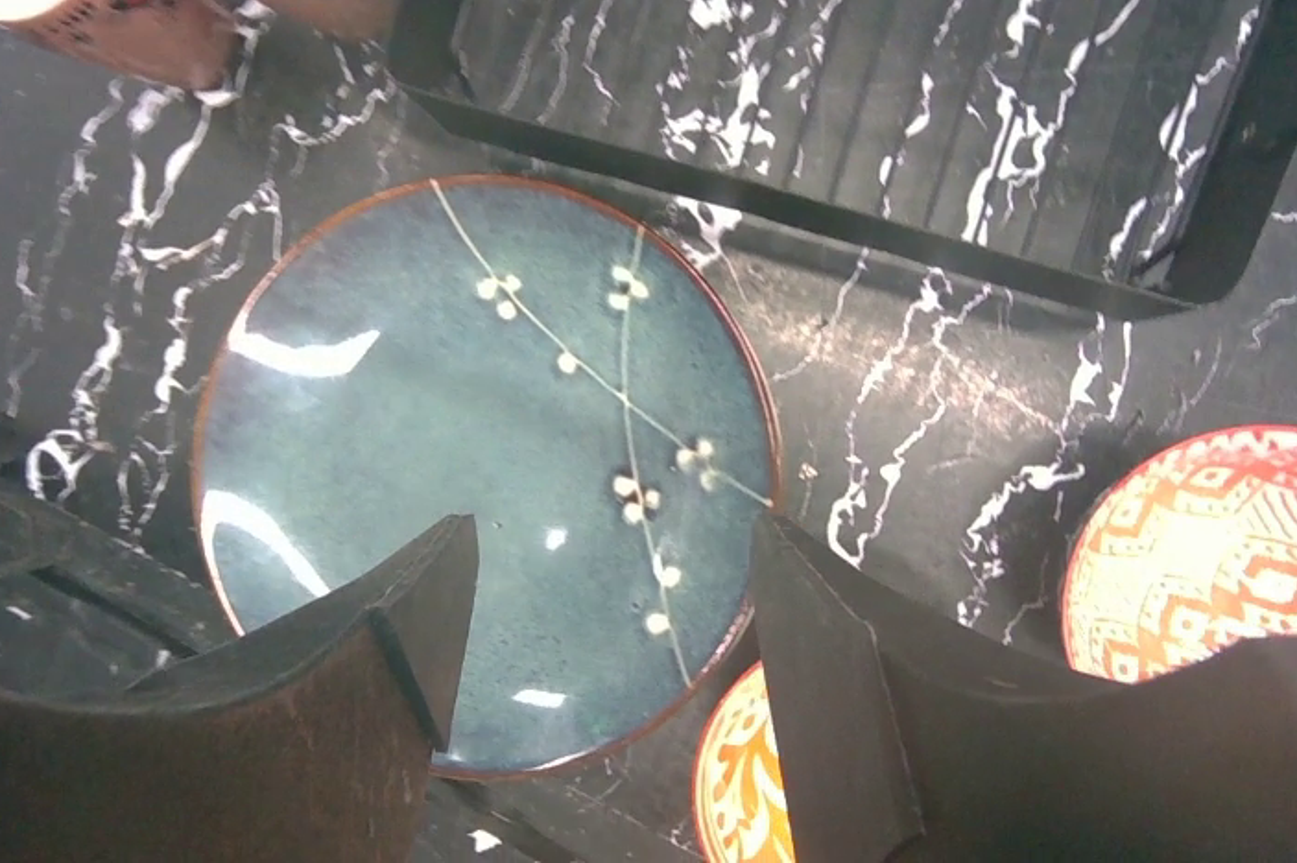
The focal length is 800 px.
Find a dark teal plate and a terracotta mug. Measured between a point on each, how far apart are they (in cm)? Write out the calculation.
Dark teal plate: pixel (487, 364), depth ≈ 29.7 cm
Terracotta mug: pixel (141, 24), depth ≈ 29.6 cm
Offset in the image plane ≈ 18.2 cm
Depth offset = 29.7 − 29.6 = 0.1 cm
Straight-line distance = √(offset in the image plane² + depth offset²) = √(18.2² + 0.1²) = 18.2 cm
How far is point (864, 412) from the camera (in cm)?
31.5
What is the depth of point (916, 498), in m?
0.313
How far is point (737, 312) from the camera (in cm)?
32.2
